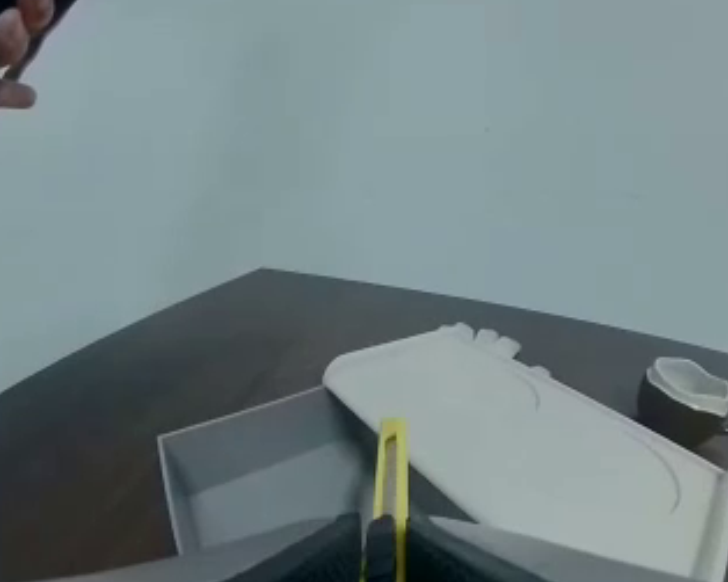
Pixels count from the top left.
- What's the depth to the spot at pixel (119, 272), in cm?
- About 75.8 cm
- I want to know how far the spot at pixel (420, 100) is from the spot at pixel (119, 272). (in cm)
- About 77.0 cm
- the spot at pixel (508, 502) further than 6 cm from cam
Reply YES or NO.
- YES
- What's the z-distance of the spot at pixel (420, 100) from the camera, in cm?
- About 65.0 cm
- Is the spot at pixel (606, 423) nearer to the camera than the spot at pixel (705, 325), or the other way round?
- The spot at pixel (606, 423)
